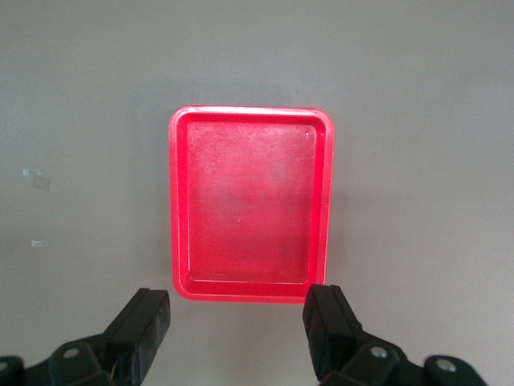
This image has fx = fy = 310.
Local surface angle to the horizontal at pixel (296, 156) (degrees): 0
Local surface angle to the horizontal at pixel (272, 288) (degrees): 61
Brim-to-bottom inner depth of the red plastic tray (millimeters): 26
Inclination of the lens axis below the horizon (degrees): 80
